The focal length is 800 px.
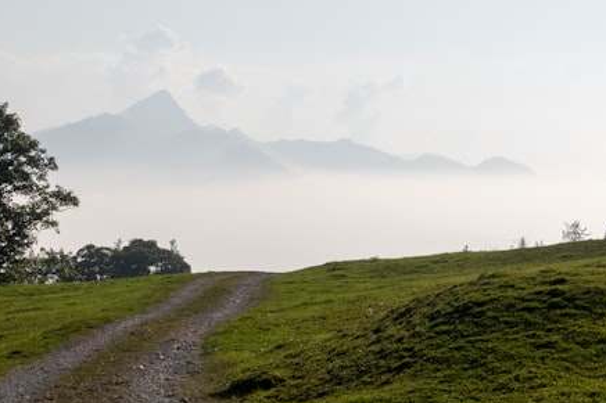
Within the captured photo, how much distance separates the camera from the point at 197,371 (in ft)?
124

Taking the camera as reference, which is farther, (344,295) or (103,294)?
(103,294)

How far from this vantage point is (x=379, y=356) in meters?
33.3

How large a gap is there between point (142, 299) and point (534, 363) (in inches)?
1556

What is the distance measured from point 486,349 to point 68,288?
54087 mm

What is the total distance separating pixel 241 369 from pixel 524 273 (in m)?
15.1

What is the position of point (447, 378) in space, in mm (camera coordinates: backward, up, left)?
(-29180, -6547, -5312)

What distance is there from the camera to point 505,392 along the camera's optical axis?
88.7 feet

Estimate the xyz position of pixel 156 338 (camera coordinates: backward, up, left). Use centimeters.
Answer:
(-4585, -786, 832)

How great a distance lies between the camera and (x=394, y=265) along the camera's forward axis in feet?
245

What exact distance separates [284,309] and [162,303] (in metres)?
10.9

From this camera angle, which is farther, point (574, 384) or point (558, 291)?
point (558, 291)

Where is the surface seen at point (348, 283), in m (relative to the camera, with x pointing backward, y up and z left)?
(-66.79, -6.90, -3.87)

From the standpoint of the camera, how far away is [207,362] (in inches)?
1566

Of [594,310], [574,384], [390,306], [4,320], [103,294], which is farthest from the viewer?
[103,294]

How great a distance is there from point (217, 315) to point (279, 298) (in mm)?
7593

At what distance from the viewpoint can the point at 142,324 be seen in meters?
50.4

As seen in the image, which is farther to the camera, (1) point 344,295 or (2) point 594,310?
(1) point 344,295

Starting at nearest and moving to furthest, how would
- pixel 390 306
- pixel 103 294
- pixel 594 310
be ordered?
pixel 594 310, pixel 390 306, pixel 103 294

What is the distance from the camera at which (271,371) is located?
34.9 meters

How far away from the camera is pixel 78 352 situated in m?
42.0

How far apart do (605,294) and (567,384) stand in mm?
9193

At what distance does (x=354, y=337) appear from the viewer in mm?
38228
